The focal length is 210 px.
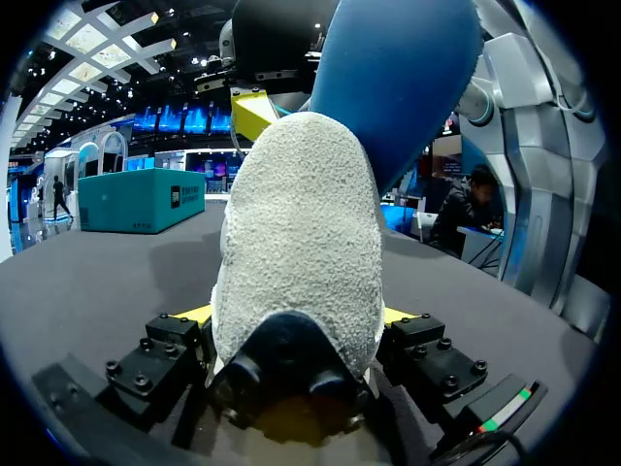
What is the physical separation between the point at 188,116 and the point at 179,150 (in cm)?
101.7

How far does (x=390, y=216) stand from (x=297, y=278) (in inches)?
108.14

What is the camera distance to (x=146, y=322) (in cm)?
11.8

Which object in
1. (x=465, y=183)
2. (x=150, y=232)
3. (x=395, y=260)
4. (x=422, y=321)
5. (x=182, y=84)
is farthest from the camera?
(x=182, y=84)

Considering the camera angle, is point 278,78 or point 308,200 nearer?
point 308,200

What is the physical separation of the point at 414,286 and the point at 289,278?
0.757ft

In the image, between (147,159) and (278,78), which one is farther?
(147,159)

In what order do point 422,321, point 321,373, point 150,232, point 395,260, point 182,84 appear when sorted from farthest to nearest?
point 182,84 > point 150,232 > point 395,260 > point 422,321 > point 321,373

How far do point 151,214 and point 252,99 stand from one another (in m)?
0.36

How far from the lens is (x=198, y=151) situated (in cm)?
461.7

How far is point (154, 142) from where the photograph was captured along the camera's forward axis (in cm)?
416.4

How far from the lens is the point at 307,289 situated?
0.155 feet

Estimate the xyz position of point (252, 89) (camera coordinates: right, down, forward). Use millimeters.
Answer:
(-39, -110, 127)

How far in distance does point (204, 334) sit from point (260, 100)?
14.7cm

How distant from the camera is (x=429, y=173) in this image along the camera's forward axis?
159.98 inches

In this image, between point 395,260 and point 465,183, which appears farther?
point 465,183

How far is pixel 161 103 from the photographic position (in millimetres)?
3892

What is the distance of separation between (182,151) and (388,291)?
19.170 ft

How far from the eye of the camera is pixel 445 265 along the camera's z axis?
29.4 cm

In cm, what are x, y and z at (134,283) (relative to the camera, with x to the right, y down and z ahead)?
(-19.0, 5.8, 16.7)

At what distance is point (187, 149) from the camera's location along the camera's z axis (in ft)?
14.83

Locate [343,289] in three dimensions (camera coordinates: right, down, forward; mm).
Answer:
(10, 14, 48)

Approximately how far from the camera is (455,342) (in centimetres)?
11.6
